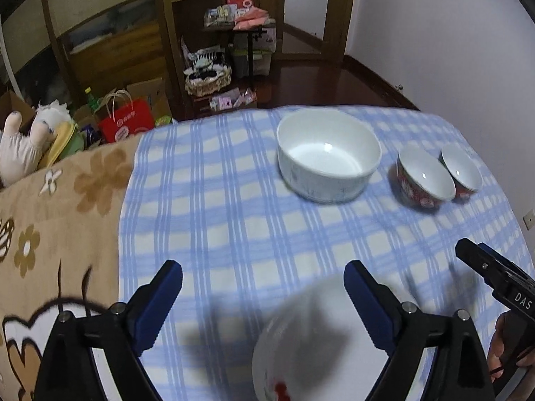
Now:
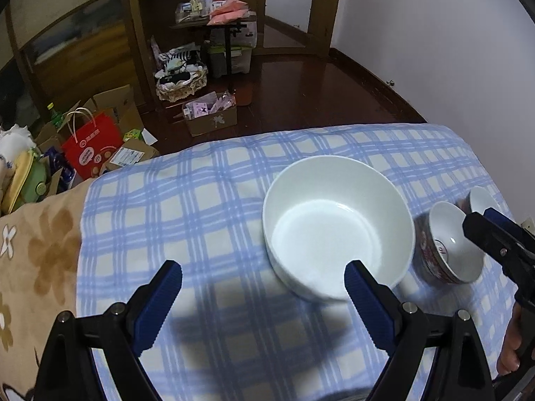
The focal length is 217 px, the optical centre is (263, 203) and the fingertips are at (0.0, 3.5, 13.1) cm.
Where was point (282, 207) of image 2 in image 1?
[290, 145]
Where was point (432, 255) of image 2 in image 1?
[405, 179]
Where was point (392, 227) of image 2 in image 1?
[372, 162]
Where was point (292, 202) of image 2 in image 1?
[298, 141]
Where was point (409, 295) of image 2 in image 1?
[389, 212]
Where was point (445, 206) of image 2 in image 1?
[418, 151]
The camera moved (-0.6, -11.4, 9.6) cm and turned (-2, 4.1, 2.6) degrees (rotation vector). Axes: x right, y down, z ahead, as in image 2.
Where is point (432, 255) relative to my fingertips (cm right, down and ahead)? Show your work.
Match in image 1: (405, 179)
Lens distortion: too large to triangulate
Depth ≈ 17.8 cm
Right of the camera ≈ 18.4 cm
Down from the camera ≈ 5.7 cm
From the fingertips = (right, down, depth) - fingertips = (18.4, 5.7, 17.8) - (0.0, 3.5, 13.1) = (18.4, 2.2, 4.7) cm
Is that point where the fingertips would close? no
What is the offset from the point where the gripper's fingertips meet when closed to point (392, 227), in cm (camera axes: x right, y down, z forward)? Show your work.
Match in image 1: (372, 162)
Lens distortion: too large to triangulate
Depth ≈ 20.3 cm
Right of the camera ≈ 13.9 cm
Down from the camera ≈ 2.6 cm
From the fingertips = (right, down, depth) - fingertips = (13.9, 2.6, 20.3) - (0.0, 3.5, 13.1) = (13.9, -0.9, 7.2) cm
Is that point where the fingertips would close? no
